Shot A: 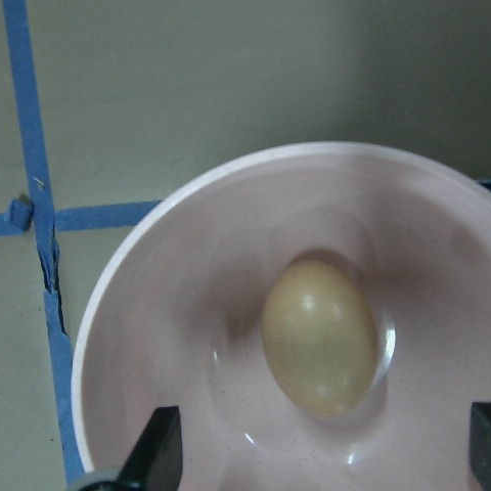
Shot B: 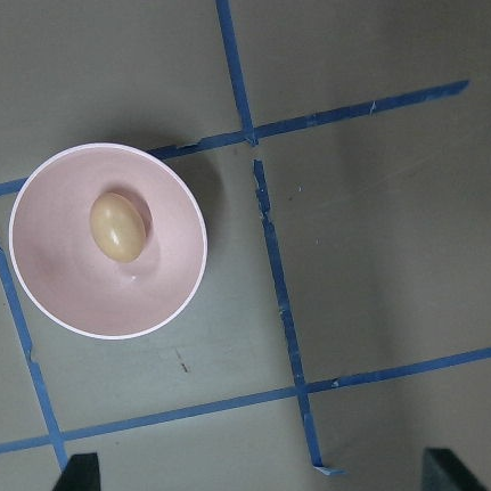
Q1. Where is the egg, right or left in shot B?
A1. left

